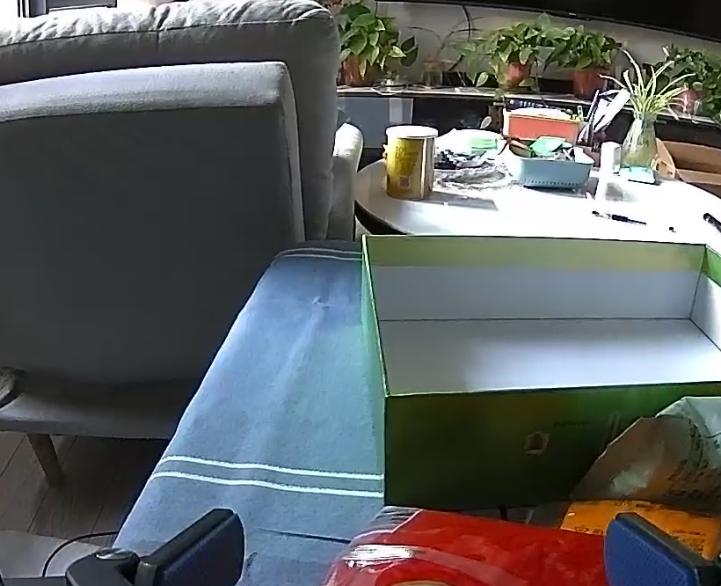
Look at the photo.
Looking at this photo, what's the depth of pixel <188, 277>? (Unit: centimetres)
77 centimetres
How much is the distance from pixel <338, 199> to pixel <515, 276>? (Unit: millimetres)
527 millimetres
